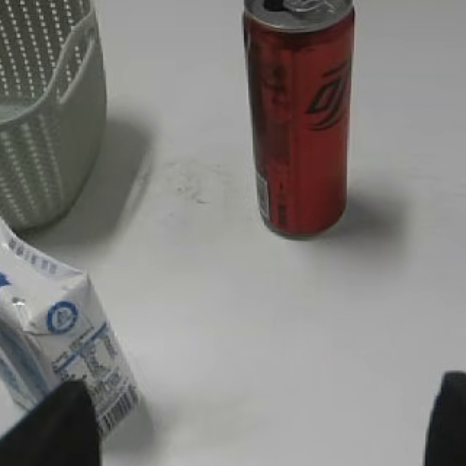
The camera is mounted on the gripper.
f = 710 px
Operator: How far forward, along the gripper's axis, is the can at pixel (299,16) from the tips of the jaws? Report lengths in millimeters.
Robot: 246
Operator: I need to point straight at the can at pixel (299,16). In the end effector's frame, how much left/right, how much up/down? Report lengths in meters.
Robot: right: 0.021, then up: 0.050
